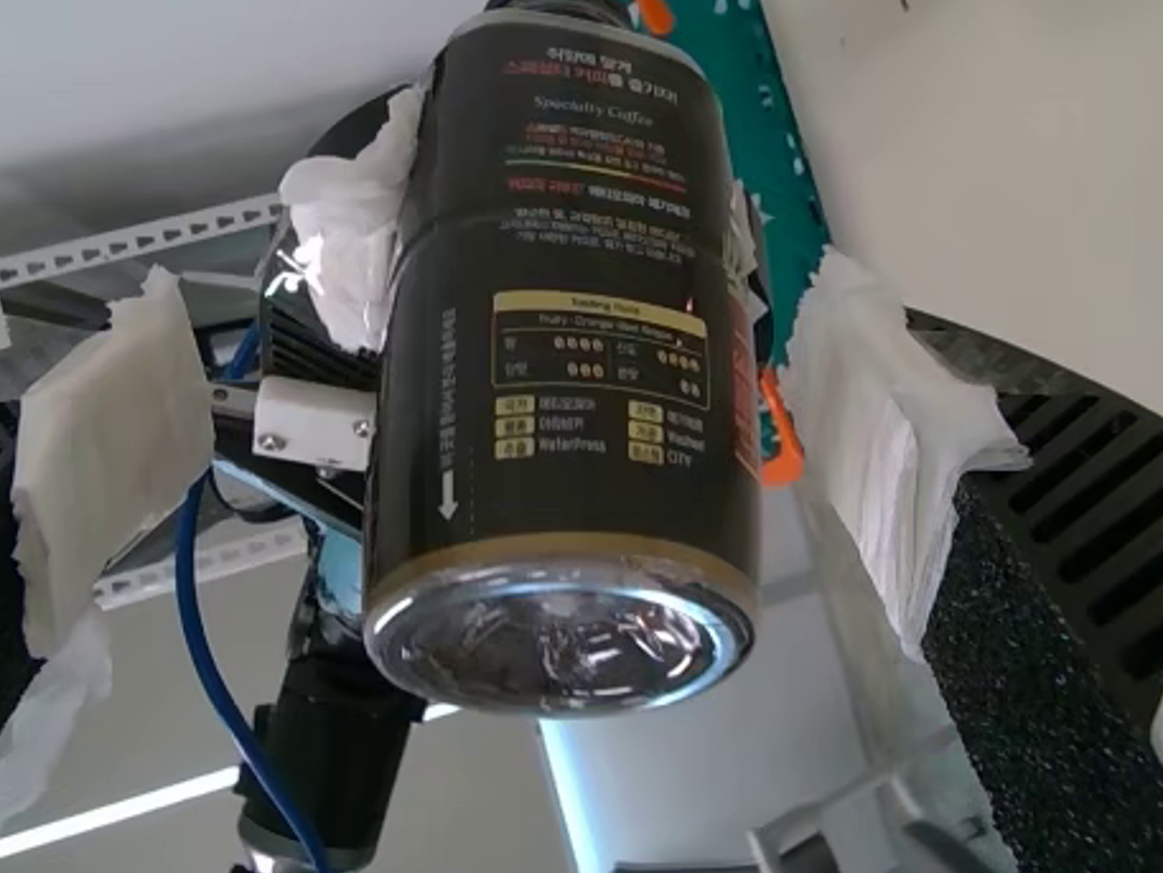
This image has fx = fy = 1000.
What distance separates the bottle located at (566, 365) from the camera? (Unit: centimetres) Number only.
15.0
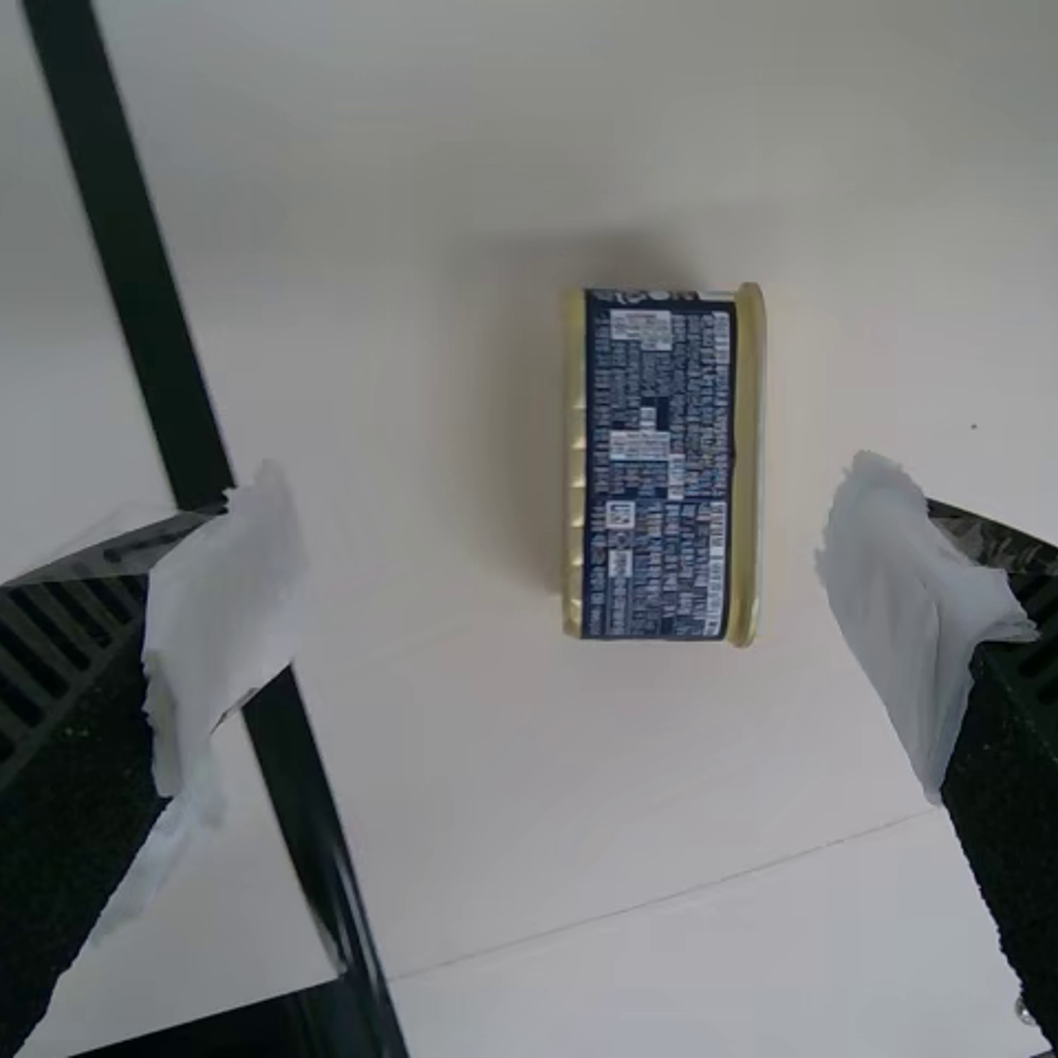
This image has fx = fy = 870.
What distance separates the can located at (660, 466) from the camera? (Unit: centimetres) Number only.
21.6
